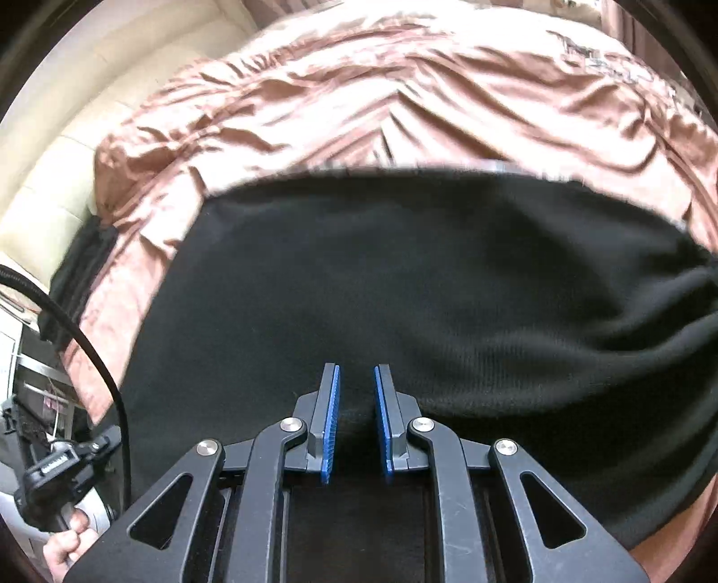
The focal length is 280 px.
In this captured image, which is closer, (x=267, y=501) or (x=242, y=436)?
(x=267, y=501)

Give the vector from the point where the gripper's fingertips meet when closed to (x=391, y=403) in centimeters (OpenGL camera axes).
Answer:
(1.1, 0.2, 3.5)

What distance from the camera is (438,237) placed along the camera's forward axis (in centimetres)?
17.7

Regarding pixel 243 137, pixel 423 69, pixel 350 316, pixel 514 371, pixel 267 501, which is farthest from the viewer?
pixel 243 137

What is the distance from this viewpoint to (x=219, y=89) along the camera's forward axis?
544 mm

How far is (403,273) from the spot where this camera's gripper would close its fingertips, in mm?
77

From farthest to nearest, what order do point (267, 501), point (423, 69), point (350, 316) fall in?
point (423, 69) → point (350, 316) → point (267, 501)

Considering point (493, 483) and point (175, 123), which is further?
point (175, 123)

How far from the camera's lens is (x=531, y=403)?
10.8 cm

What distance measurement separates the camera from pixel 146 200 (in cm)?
43.7

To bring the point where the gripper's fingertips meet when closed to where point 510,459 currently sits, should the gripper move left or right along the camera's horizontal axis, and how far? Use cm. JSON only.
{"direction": "right", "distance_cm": 4.3}

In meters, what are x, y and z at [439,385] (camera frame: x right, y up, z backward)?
(0.041, -0.039, -0.131)

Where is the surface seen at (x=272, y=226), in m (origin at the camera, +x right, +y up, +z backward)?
(-0.069, 0.065, -0.221)

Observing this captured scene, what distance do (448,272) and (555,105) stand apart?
9.62 inches

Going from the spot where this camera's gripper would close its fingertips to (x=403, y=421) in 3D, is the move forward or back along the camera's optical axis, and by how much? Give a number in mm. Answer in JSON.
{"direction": "back", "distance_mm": 43}

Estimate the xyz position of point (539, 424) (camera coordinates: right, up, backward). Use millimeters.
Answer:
(88, -57, -106)

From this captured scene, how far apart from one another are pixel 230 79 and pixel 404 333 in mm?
876

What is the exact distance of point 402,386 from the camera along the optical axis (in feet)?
0.442

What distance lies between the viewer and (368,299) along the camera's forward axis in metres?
0.170

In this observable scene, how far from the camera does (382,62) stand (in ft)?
0.933

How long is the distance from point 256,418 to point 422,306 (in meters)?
0.118

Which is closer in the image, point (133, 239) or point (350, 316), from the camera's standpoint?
point (350, 316)

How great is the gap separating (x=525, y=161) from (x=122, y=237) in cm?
66.8

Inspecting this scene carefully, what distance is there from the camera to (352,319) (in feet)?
0.543

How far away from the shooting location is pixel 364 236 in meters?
0.192

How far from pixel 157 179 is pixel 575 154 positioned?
680 millimetres

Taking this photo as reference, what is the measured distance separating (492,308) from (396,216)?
0.301 feet
